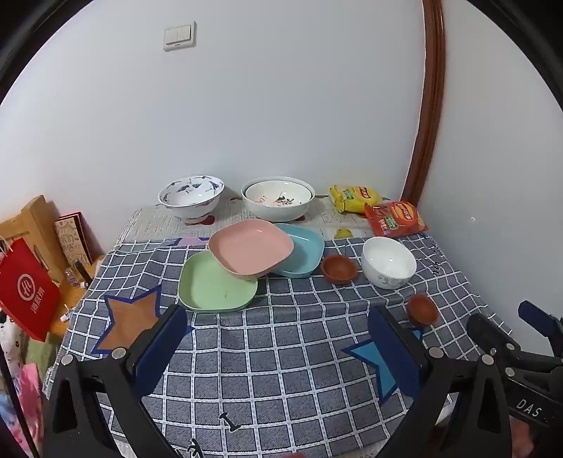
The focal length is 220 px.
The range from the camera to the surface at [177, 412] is 203 mm.
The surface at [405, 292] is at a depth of 375 mm.
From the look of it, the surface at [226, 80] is 450 mm from the camera.
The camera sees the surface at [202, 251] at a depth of 423 mm.
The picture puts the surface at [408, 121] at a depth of 574 mm.
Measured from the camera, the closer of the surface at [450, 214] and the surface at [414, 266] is the surface at [414, 266].
